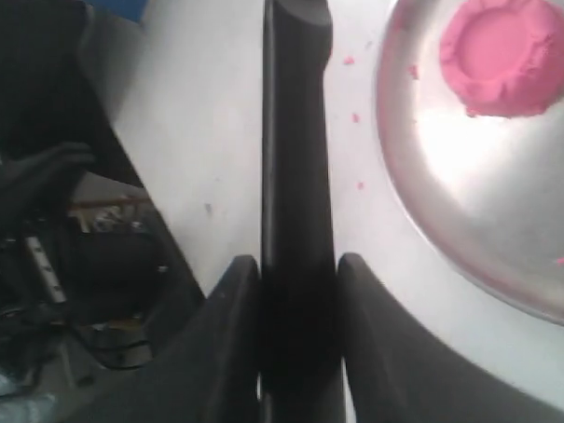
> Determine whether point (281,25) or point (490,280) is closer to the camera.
Point (281,25).
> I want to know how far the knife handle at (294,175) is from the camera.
119 mm.
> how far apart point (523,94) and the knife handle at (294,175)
205 mm.
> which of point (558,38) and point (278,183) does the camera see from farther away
Point (558,38).
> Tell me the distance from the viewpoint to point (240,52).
495 mm.
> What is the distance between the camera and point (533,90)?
260 mm.
